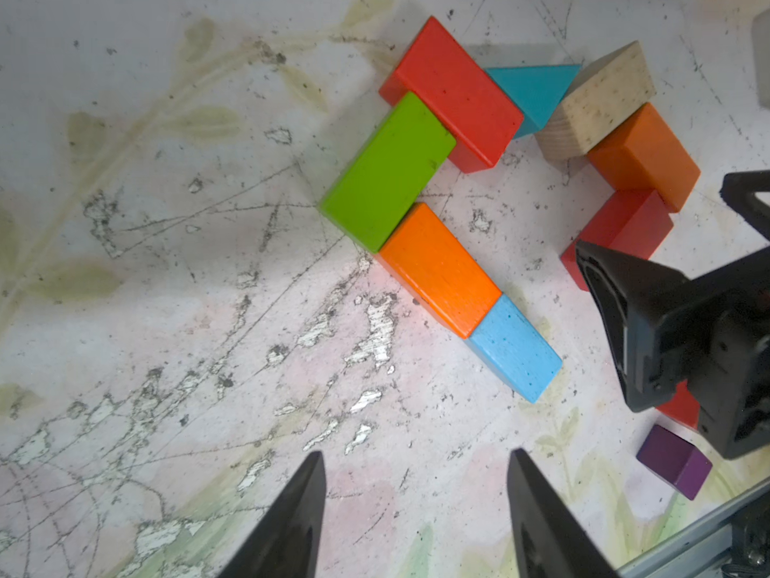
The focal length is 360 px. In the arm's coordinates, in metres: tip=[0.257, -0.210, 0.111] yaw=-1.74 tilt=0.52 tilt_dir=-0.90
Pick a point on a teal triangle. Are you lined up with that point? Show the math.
Teal triangle: at (535, 90)
Where the gripper would land: (349, 356)
Error right in the picture ≈ 0.085 m
Error up in the picture ≈ 0.122 m
Picture right, in the arm's axes = (cos(yaw), sin(yaw)) = (cos(-1.74), sin(-1.74)) = (-0.168, -0.986)
Picture up, in the arm's axes = (-sin(yaw), cos(yaw)) = (0.986, -0.168)
Move = error right * picture right + error up * picture up = 0.085 * (-0.168, -0.986) + 0.122 * (0.986, -0.168) = (0.106, -0.104) m
New position = tip + move = (0.257, -0.210) + (0.106, -0.104) = (0.363, -0.314) m
Distance to move = sqrt(0.106^2 + (-0.104)^2) = 0.148 m
Lined up (within 0.02 m)? 0.148 >= 0.02, so no
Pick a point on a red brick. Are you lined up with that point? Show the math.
Red brick: at (447, 92)
Where the gripper would land: (349, 356)
Error right in the picture ≈ 0.039 m
Error up in the picture ≈ 0.115 m
Picture right, in the arm's axes = (cos(yaw), sin(yaw)) = (cos(-1.74), sin(-1.74)) = (-0.168, -0.986)
Picture up, in the arm's axes = (-sin(yaw), cos(yaw)) = (0.986, -0.168)
Move = error right * picture right + error up * picture up = 0.039 * (-0.168, -0.986) + 0.115 * (0.986, -0.168) = (0.107, -0.058) m
New position = tip + move = (0.257, -0.210) + (0.107, -0.058) = (0.364, -0.268) m
Distance to move = sqrt(0.107^2 + (-0.058)^2) = 0.122 m
Lined up (within 0.02 m)? 0.122 >= 0.02, so no
